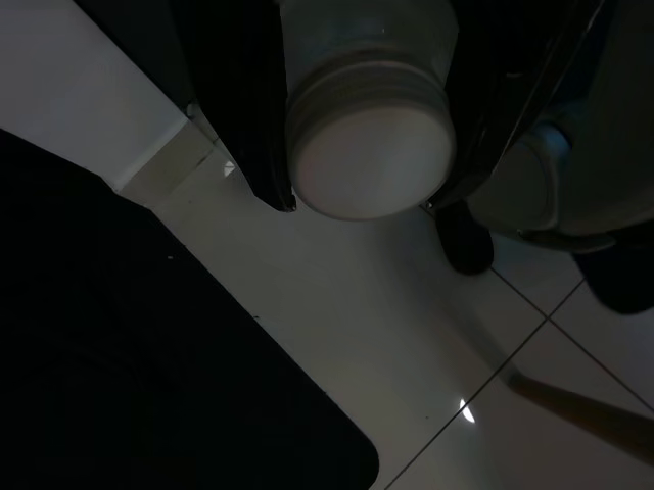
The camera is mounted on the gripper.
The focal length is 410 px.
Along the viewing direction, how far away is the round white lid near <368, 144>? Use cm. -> The depth is 7 centimetres.
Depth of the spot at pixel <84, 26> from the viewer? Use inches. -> That's 15 inches.
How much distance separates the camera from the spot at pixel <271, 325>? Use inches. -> Roughly 24 inches from the viewpoint.
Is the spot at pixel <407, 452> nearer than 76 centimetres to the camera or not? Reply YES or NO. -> YES.
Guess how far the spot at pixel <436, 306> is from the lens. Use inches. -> 24 inches.
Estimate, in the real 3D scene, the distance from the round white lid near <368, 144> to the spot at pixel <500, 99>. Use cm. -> Estimated: 2 centimetres.
